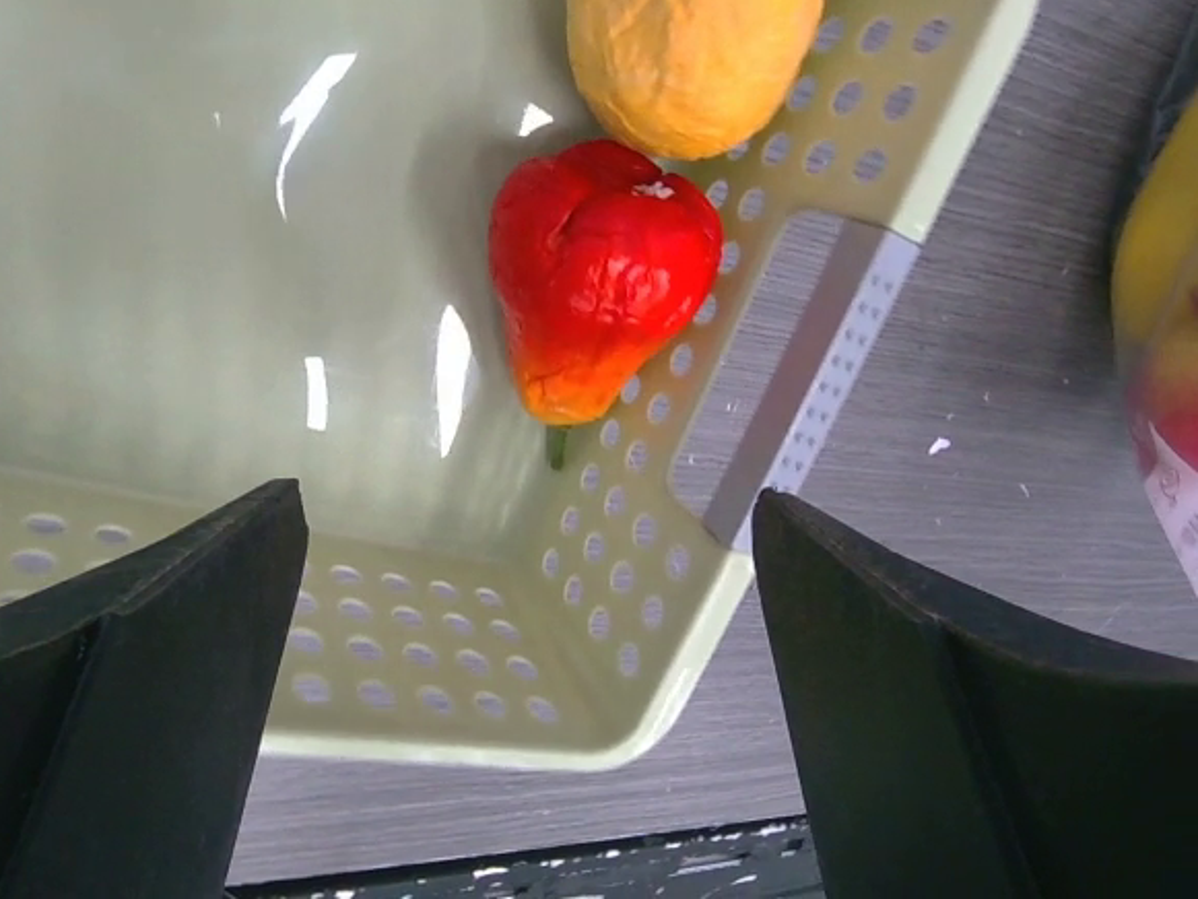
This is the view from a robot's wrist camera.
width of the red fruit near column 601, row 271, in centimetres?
6 centimetres
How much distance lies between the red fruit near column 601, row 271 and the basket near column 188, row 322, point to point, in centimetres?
11 centimetres
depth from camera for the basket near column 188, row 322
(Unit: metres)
0.20 metres
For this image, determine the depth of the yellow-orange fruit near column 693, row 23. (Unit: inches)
7 inches
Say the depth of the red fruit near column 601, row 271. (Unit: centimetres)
18 centimetres
